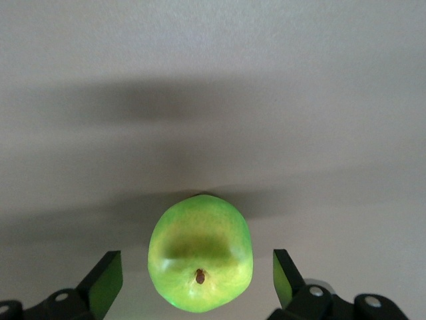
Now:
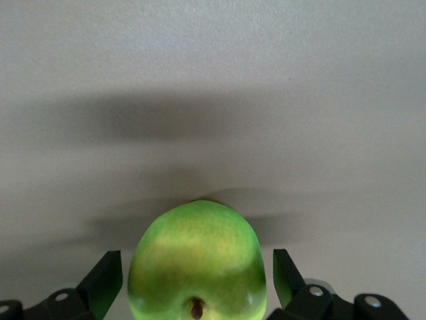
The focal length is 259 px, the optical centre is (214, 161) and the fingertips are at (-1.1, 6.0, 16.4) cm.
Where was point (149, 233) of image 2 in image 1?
[163, 219]
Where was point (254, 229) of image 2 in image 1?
[245, 217]
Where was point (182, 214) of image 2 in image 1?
[189, 206]
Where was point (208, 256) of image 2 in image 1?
[209, 238]
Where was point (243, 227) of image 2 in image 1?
[236, 217]
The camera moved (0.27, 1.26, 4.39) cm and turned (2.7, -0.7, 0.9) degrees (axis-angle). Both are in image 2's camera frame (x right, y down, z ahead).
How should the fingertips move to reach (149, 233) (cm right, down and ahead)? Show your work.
Same point in image 1: (163, 219)
Lens distortion: small
Without the rotation = (163, 219) rotated by (-2.7, 0.7, -0.9) degrees = (167, 233)
Disparity in x = 167 - 149 = 18 px
Pixels from centre = 167 - 214 = -47 px
Depth = (focal length * move right - pixels from centre * move ahead) / disparity = (259 * 0.27 - (-47) * 4.39) / 18 = (69.93 - (-206.33)) / 18 = 276.26 / 18 = 15.3 cm
Right of the camera = (x - centre x) * depth / focal length = (149 - 214) * 15.3 / 259 = -3.8 cm
Down from the camera = (y - centre y) * depth / focal length = (233 - 161) * 15.3 / 259 = 4.3 cm
Offset = (right, down, depth) - fingertips = (-3.8, 4.3, 15.3) - (-1.1, 6.0, 16.4) = (-2.7, -1.7, -1.1) cm
Between the fingers? no
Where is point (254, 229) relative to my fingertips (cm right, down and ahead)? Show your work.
Same point in image 1: (245, 217)
Lens distortion: small
Without the rotation = (245, 217) rotated by (-2.7, 0.7, -0.9) degrees = (250, 229)
Disparity in x = 250 - 254 = -4 px, too small to triangulate
Estimated depth: about 19.0 cm
Right of the camera = (x - centre x) * depth / focal length = (254 - 214) * 19.0 / 259 = 2.9 cm
Down from the camera = (y - centre y) * depth / focal length = (229 - 161) * 19.0 / 259 = 5.0 cm
Offset = (right, down, depth) - fingertips = (2.9, 5.0, 19.0) - (-1.1, 6.0, 16.4) = (4.0, -1.0, 2.6) cm
Between the fingers? no
